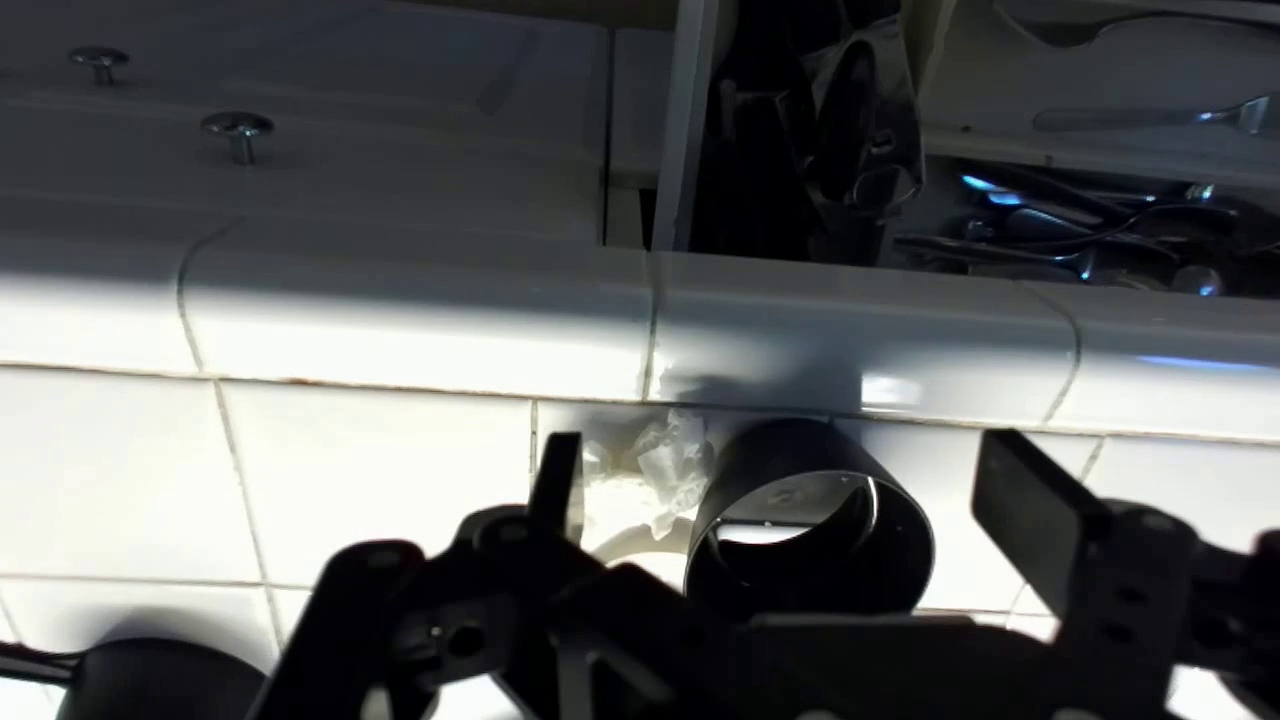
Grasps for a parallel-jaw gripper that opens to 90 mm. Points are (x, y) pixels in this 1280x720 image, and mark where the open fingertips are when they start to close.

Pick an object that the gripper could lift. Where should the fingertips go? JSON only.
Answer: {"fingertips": [[612, 530], [745, 510]]}

